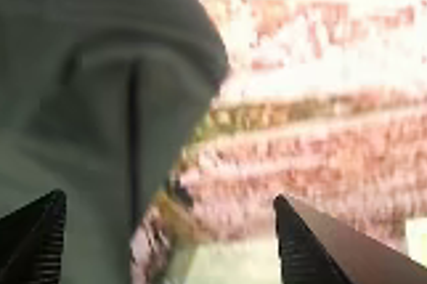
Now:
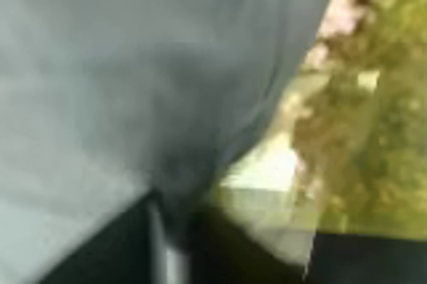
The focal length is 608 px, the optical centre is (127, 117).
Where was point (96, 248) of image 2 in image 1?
on the gripper
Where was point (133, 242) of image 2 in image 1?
on the gripper
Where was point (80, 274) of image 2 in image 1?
on the gripper
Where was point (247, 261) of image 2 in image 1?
on the gripper
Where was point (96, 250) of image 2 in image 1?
on the gripper
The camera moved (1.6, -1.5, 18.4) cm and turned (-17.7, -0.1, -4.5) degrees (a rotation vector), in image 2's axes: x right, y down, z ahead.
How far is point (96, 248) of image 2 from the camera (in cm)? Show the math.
Match in image 1: it moves with the camera, so can't triangulate
Estimated depth ≈ 12.5 cm
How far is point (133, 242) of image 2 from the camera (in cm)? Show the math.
Match in image 1: it moves with the camera, so can't triangulate
Estimated depth ≈ 12.9 cm
